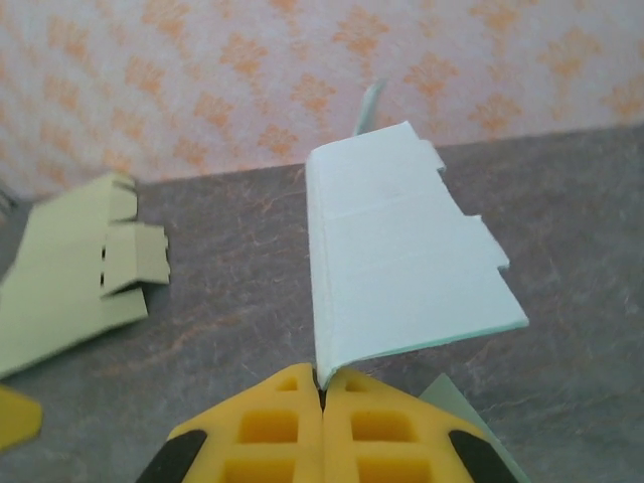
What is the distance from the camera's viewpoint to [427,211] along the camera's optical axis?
0.341ft

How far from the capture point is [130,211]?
589 millimetres

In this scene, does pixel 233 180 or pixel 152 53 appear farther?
pixel 233 180

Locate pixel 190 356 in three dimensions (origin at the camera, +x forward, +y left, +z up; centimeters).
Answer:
(40.7, 14.1, -12.3)

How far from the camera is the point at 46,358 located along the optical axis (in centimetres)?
45.6

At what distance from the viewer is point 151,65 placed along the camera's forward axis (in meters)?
0.49

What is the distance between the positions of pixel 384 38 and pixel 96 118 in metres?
0.43

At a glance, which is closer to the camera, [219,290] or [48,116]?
[219,290]

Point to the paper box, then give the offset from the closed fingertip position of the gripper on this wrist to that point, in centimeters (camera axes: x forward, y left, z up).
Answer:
(403,272), offset (-0.1, -1.8, 2.7)

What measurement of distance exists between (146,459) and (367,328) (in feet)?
1.19

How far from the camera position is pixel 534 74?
435 mm

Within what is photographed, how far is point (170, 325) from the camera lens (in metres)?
0.44

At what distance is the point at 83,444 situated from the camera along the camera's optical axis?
37.5 centimetres

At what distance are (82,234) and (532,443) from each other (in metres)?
0.58

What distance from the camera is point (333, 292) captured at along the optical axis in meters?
0.09

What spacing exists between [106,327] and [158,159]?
286 millimetres

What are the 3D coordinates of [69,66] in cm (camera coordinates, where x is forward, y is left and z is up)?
(51.2, 33.7, 22.5)

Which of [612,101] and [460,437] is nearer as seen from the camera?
[460,437]
